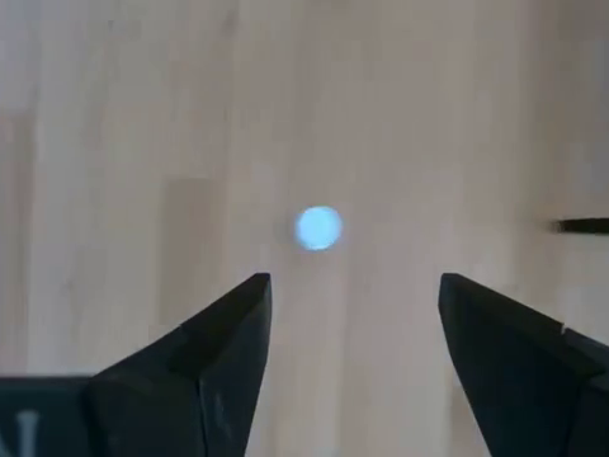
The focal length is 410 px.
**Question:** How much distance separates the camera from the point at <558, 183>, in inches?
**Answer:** It's about 13.3 inches away.

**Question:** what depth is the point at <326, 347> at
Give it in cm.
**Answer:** Around 32.3 centimetres.

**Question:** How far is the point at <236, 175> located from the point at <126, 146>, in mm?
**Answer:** Straight line: 85 millimetres.

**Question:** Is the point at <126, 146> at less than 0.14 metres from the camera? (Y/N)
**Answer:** N

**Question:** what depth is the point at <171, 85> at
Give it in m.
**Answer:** 0.310 metres or so.

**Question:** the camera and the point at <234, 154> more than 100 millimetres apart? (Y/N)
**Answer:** Y

